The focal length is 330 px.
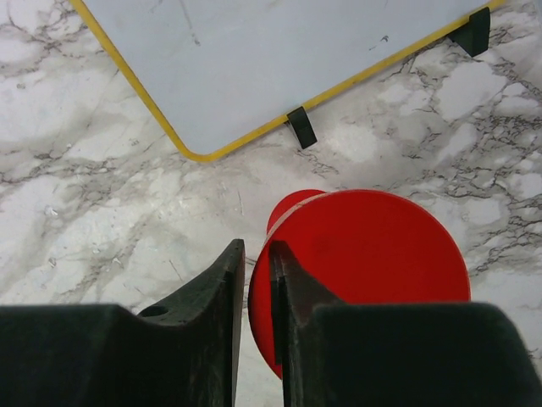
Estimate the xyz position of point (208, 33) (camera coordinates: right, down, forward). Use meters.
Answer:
(-0.040, -0.106, 0.205)

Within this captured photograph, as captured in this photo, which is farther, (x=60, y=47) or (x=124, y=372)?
(x=60, y=47)

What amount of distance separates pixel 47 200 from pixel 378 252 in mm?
288

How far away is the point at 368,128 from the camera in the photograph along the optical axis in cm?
27.7

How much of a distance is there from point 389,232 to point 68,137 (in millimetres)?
277

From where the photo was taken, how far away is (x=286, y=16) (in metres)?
0.211

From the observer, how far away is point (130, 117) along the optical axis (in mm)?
280

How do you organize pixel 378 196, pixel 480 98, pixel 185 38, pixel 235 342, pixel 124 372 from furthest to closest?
pixel 480 98 → pixel 185 38 → pixel 378 196 → pixel 235 342 → pixel 124 372

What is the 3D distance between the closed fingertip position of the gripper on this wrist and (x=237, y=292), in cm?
4.3

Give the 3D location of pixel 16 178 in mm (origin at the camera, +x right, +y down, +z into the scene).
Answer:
(-223, -23, 286)

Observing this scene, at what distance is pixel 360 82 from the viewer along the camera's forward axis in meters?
0.273

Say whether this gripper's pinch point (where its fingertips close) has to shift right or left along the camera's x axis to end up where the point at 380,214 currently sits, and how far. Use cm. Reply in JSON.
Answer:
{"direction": "right", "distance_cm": 4.7}

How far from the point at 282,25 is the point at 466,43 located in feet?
0.472

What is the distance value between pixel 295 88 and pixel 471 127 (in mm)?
154

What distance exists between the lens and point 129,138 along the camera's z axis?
0.923ft

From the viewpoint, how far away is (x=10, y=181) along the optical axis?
28.7cm

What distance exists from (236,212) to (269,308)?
0.168m

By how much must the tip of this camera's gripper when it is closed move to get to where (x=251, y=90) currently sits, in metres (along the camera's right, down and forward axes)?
(-0.008, -0.098, 0.083)

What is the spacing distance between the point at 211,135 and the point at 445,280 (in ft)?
0.589

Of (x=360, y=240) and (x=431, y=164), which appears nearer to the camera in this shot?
(x=360, y=240)

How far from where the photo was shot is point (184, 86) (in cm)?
21.9

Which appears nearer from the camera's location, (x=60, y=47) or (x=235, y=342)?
(x=235, y=342)

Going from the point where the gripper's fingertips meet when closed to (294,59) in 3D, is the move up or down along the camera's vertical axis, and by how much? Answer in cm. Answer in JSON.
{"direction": "up", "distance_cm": 11.8}

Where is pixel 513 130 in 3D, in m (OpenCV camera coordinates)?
(0.201, -0.062, 0.275)

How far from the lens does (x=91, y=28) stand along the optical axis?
190 mm

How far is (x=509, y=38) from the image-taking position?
26.8 centimetres

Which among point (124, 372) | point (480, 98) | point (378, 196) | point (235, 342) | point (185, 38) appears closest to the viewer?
point (124, 372)
